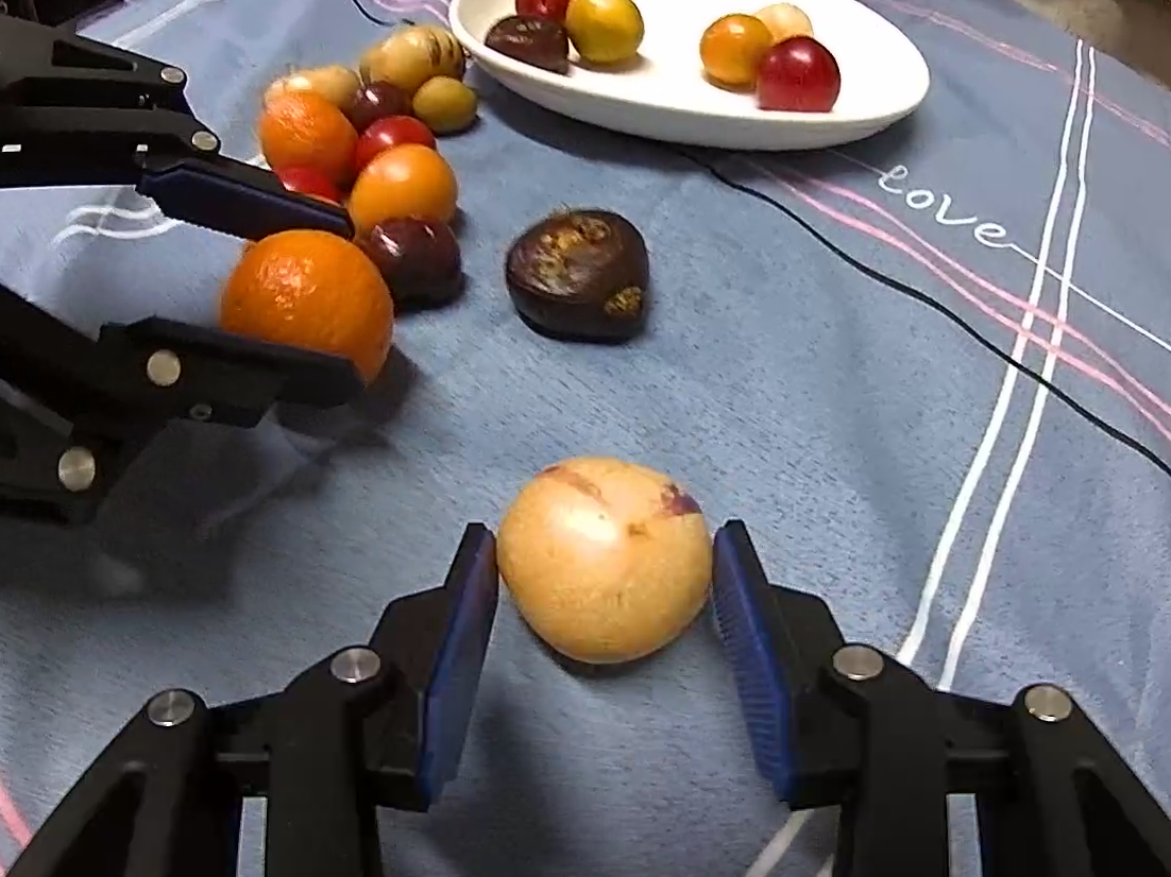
**quick depth q: does the plate near (668,71) need to go farther from the cam or closer to the cam to get to the dark wrinkled fruit near (579,268)?**
closer

**Based on the image, is the dark wrinkled fruit near (579,268) less than 0.7 inches across? Return a boolean.**
false

**What should the robot do to move the dark wrinkled fruit near (579,268) to where the orange near (297,288) is? Give the distances along the camera's left/right, up/down and forward/back.**
left by 2.5 inches, down by 0.4 inches and back by 2.0 inches

**is the dark wrinkled fruit near (579,268) left or right of the cloth near (898,475) in this picture?**
left

**Can you tell me if the cloth near (898,475) is right or left of the plate near (668,71) in this shot?**
right

**With respect to the plate near (668,71), does the cloth near (898,475) appear down or up in the frame?**
down

**The cloth near (898,475) is the goal; which way does the pale yellow-brown round fruit near (604,551) move relative to the camera: farther or closer?**
farther

